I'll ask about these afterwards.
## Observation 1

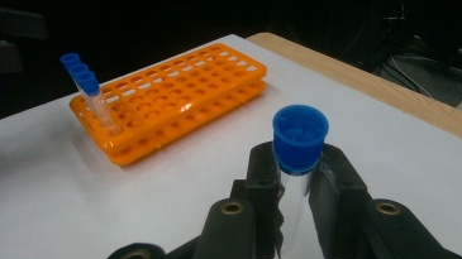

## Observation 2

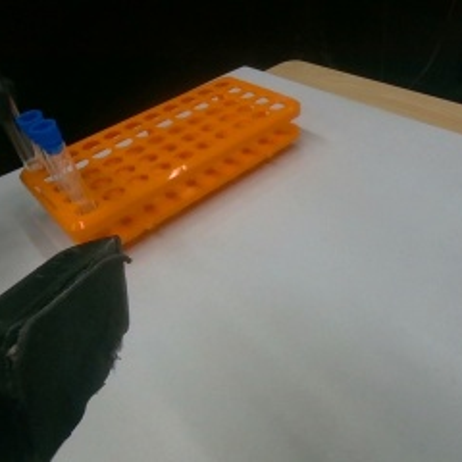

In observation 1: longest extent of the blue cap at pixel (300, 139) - 0.021 m.
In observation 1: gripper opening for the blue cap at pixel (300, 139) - 0.014 m.
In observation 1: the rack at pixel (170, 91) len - 0.238 m.
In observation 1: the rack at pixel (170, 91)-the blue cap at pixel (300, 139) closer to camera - The blue cap.
